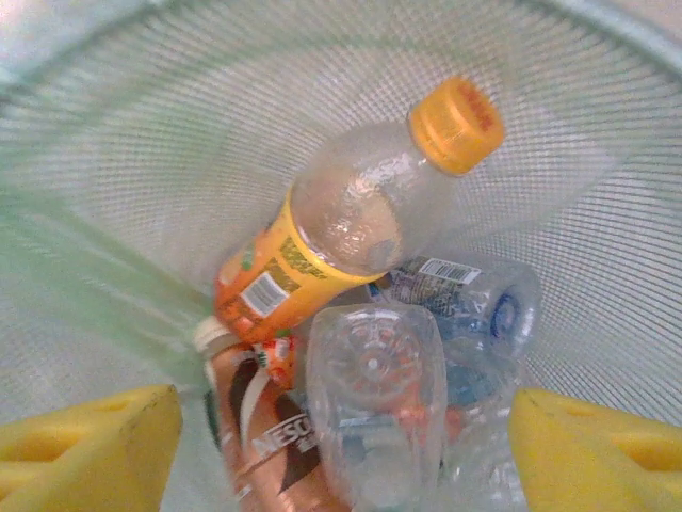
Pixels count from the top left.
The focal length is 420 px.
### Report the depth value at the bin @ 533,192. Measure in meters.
0.164 m

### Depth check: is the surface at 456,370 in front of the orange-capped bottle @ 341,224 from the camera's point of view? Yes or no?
No

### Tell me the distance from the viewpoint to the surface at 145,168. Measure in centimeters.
14.6 cm

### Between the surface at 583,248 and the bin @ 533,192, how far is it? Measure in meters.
0.030 m

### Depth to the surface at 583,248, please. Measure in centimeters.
16.5 cm

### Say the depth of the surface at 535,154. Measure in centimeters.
14.8 cm

